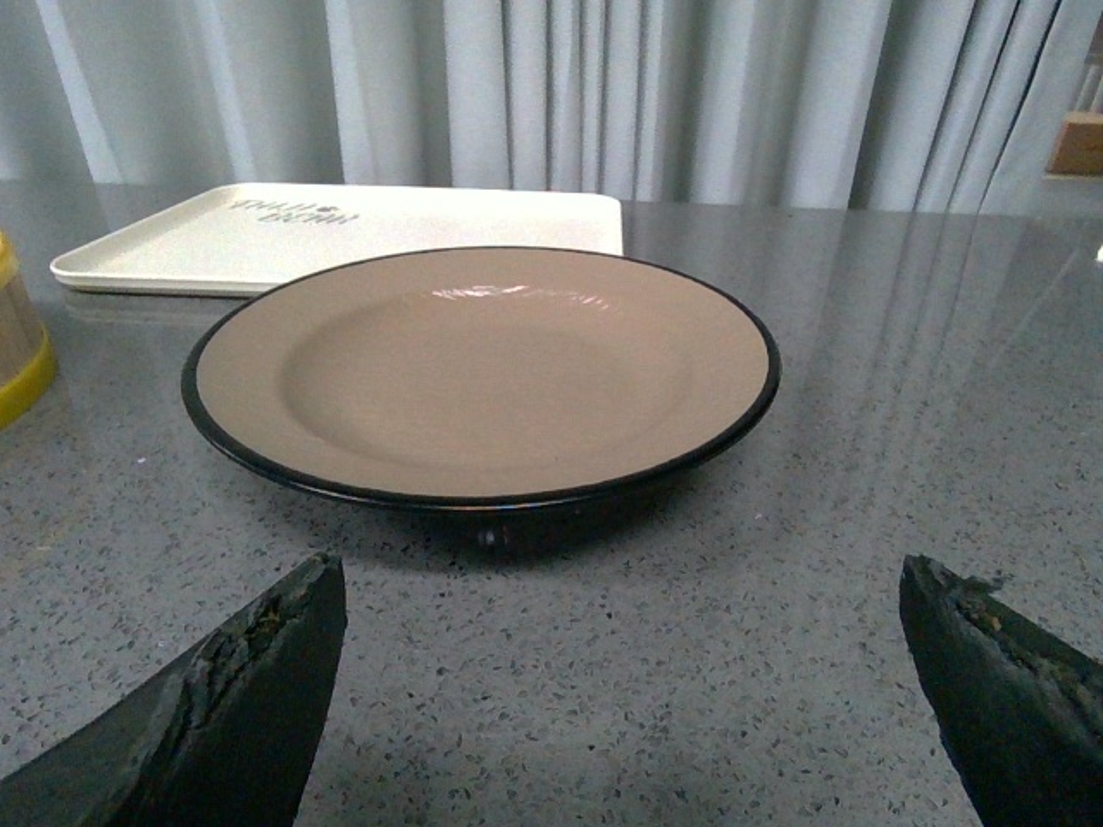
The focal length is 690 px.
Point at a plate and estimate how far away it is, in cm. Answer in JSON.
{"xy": [466, 378], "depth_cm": 30.7}
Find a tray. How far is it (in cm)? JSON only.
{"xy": [238, 240], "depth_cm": 54.1}
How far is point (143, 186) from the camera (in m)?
0.701
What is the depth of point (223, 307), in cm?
42.4
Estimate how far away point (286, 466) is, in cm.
19.8
